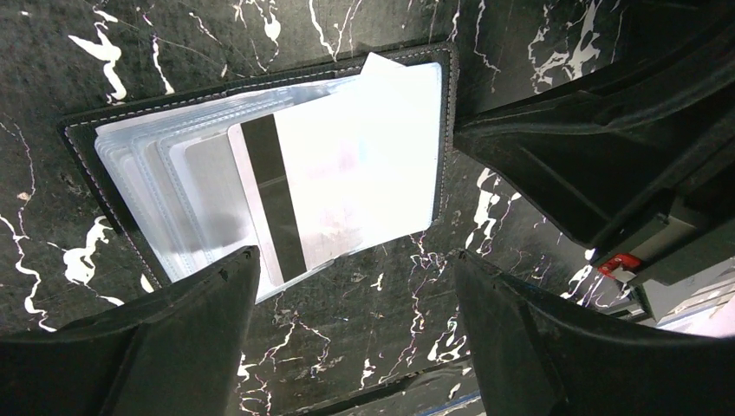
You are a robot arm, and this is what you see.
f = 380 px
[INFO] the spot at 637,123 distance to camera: 10.8 centimetres
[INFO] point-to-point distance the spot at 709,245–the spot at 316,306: 18.9 centimetres
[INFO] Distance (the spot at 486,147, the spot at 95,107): 16.0 centimetres
